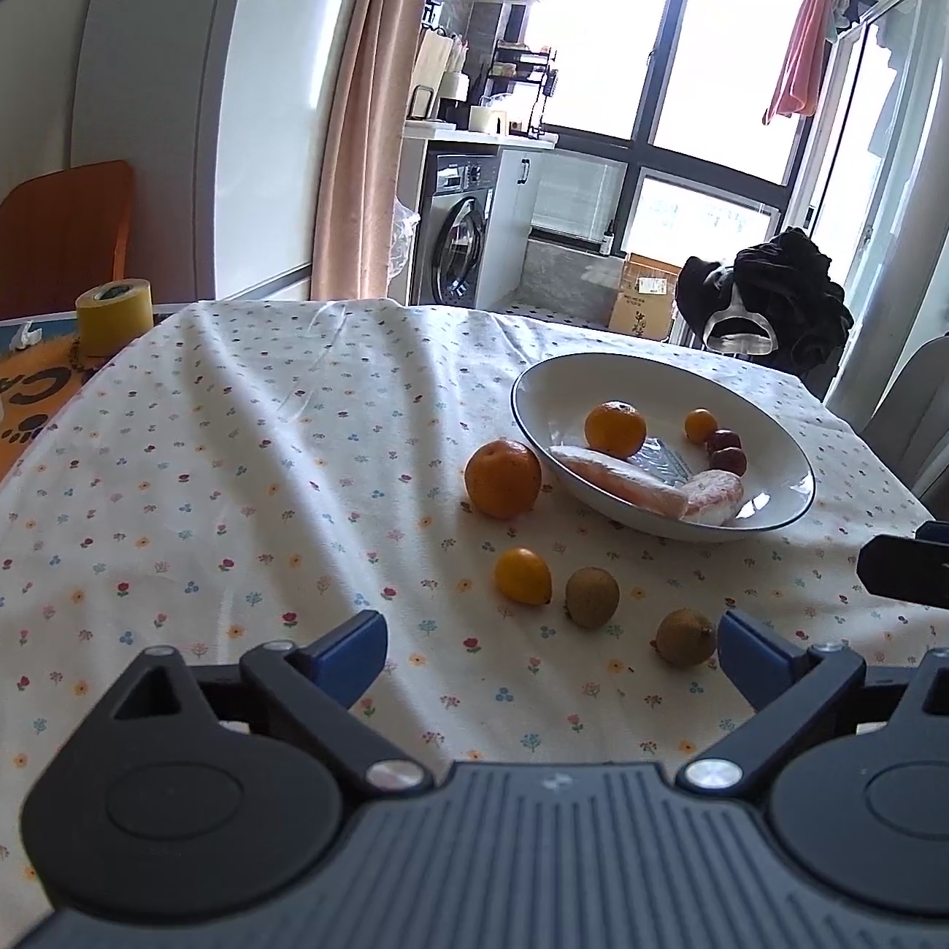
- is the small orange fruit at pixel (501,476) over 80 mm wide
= nope
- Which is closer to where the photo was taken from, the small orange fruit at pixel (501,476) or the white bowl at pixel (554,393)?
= small orange fruit
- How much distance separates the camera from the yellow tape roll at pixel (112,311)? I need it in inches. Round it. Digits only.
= 13
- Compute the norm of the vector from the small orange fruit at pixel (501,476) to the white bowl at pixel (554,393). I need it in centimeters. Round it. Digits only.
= 12
